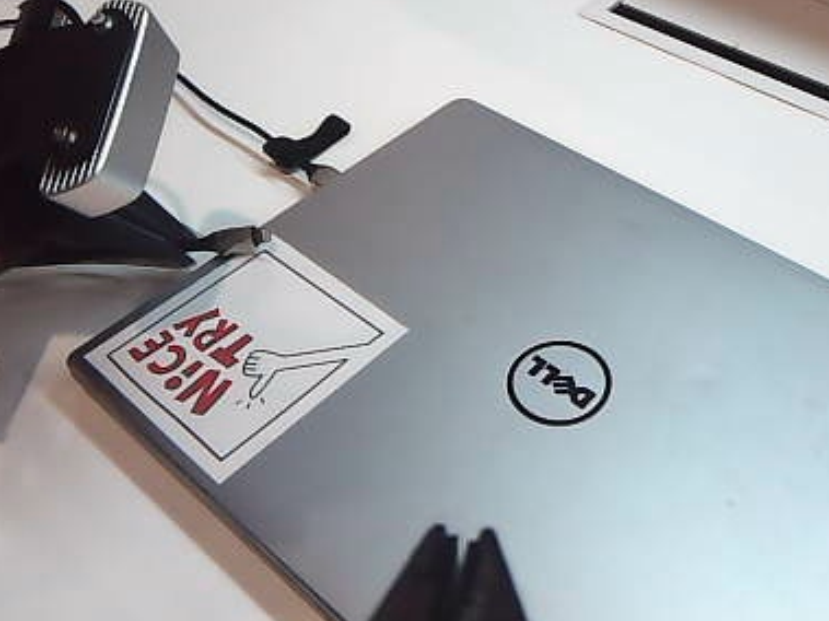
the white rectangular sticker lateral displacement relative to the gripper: Left by 12 cm.
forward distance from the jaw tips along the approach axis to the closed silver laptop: 21 cm.
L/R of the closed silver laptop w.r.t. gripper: Right.
